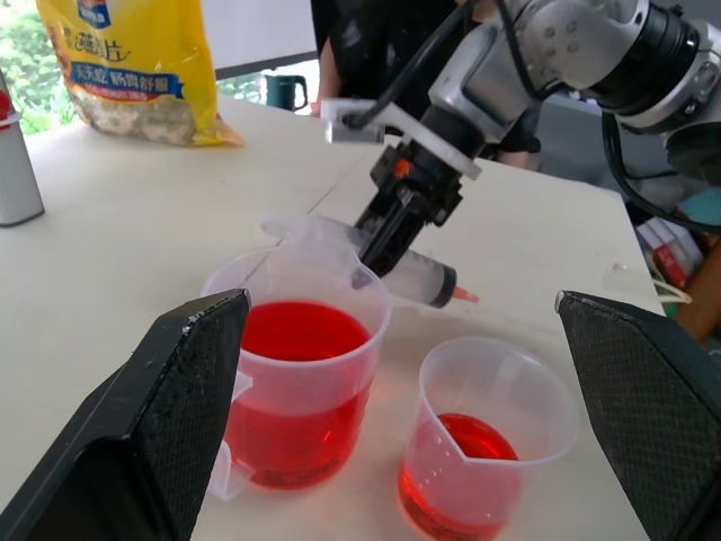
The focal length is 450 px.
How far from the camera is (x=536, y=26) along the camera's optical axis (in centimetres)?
24.2

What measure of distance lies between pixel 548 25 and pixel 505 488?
0.240 metres

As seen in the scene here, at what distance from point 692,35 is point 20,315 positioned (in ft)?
1.547

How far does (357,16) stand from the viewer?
976mm

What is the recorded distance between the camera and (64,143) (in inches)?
21.46

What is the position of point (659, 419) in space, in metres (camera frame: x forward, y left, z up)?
(0.068, -0.046, -0.023)

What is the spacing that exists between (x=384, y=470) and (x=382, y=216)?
16.1 cm

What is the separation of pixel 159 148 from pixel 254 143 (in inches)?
4.95

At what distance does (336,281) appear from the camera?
25.7 cm

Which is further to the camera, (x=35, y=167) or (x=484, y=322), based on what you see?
(x=35, y=167)

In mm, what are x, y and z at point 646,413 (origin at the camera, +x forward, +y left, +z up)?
(71, -46, -23)

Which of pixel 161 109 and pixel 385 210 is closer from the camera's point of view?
pixel 385 210

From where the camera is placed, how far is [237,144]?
24.02 inches

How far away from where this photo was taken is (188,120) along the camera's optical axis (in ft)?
1.834

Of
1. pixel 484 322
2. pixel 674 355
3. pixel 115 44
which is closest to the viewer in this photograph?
pixel 674 355

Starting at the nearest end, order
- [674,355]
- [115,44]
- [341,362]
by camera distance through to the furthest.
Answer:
1. [674,355]
2. [341,362]
3. [115,44]

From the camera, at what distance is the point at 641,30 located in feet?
0.778

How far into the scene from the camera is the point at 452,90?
0.880 ft

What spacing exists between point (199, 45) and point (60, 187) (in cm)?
23.1

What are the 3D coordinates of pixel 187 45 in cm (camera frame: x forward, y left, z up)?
(51.9, 20.4, 27.1)

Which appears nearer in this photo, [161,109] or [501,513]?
[501,513]

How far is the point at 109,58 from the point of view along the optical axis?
49.5cm

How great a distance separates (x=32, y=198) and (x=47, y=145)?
0.577 ft
